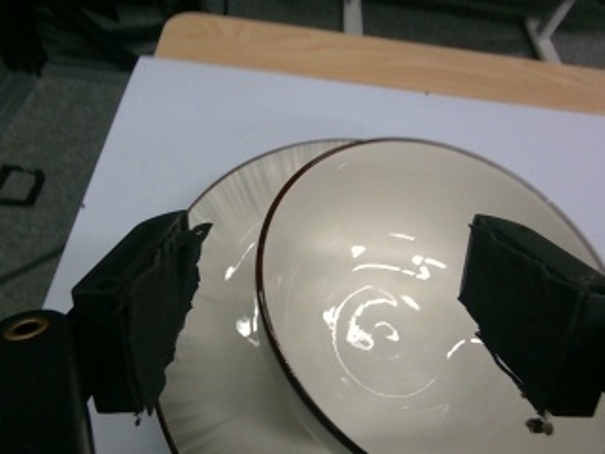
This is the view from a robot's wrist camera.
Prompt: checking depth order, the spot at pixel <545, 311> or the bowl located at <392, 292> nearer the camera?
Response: The spot at pixel <545, 311>, by the look of it.

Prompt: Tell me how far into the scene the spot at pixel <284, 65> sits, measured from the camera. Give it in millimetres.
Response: Around 323 mm.

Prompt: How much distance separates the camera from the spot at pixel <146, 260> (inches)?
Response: It's 3.0 in away.

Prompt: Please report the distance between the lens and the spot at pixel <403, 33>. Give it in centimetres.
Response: Its depth is about 150.9 cm.

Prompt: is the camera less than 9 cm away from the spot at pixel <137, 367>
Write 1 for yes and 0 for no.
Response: 1

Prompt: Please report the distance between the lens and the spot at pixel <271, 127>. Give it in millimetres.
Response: 253 mm from the camera.

